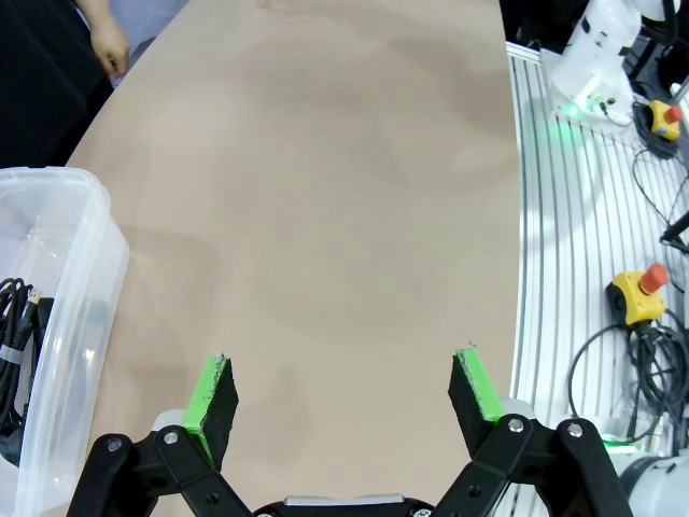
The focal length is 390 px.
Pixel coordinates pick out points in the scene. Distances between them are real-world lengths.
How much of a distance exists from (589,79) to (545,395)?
0.631m

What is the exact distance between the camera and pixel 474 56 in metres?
0.534

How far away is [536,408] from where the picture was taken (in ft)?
1.548

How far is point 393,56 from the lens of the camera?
0.522m

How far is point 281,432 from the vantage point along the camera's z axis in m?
0.323

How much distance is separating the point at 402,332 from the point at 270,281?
0.136 meters

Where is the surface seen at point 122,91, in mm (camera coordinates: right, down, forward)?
(-340, -267, 492)

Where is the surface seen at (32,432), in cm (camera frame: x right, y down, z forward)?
(-23.5, 12.7, 20.8)

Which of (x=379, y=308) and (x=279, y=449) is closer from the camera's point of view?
(x=279, y=449)

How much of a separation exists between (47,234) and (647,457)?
77.6 centimetres

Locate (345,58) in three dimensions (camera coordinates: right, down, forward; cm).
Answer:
(0.2, -30.0, 51.6)

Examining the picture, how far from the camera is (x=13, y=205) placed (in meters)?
0.334

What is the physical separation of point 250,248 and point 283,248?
0.114 ft

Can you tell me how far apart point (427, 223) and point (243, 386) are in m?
0.249

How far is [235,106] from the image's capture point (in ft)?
1.551

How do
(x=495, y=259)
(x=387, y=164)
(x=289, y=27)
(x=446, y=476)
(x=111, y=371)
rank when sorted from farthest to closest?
1. (x=289, y=27)
2. (x=387, y=164)
3. (x=495, y=259)
4. (x=111, y=371)
5. (x=446, y=476)

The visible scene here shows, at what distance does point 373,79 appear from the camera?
49.8 cm

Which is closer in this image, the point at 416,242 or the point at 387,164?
the point at 416,242

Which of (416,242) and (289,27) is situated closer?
(416,242)

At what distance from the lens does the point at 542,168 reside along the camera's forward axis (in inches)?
24.89

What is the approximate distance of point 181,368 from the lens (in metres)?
0.341

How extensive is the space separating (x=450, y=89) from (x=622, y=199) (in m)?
0.428

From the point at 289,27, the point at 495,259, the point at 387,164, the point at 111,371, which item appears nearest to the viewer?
the point at 111,371
